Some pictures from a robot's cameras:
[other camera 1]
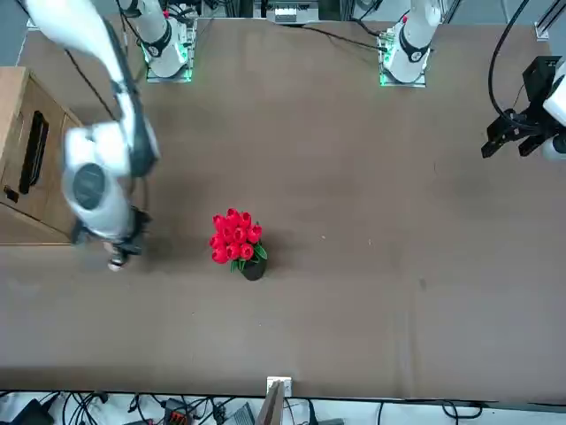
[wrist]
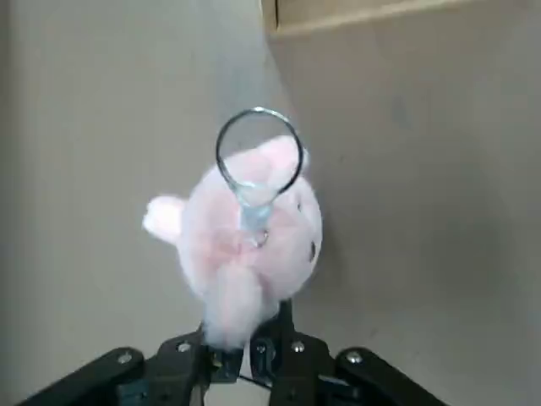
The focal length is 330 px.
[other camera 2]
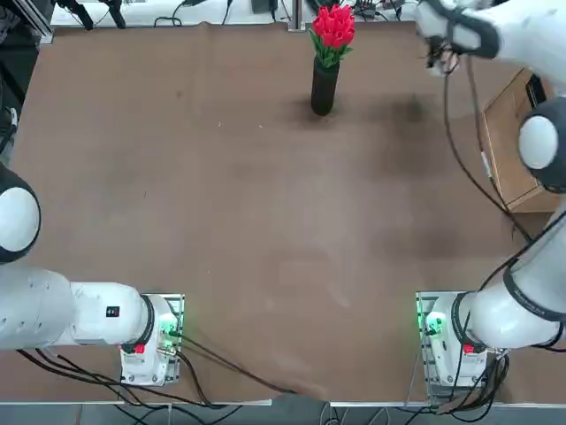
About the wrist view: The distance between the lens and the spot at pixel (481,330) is 354 mm.
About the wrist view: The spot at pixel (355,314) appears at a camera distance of 361 mm.
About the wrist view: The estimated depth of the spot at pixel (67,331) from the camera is 372 mm.
